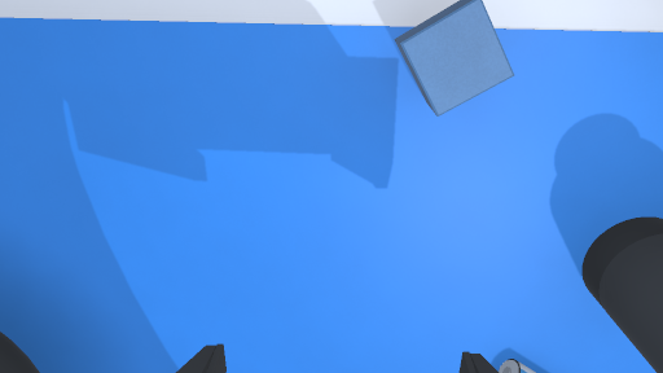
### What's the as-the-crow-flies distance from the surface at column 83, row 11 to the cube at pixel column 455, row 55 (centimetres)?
13.7 centimetres

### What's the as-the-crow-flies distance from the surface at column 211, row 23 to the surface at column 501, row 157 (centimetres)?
12.4 centimetres

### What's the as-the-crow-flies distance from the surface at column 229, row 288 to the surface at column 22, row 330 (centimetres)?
11.2 centimetres

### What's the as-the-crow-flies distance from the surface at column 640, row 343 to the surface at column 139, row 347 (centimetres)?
22.0 centimetres

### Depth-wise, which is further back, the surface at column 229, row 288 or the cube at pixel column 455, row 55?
the surface at column 229, row 288

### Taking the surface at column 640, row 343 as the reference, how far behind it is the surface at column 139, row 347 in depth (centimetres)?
7.1 centimetres

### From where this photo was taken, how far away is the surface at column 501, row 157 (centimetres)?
17.3 centimetres

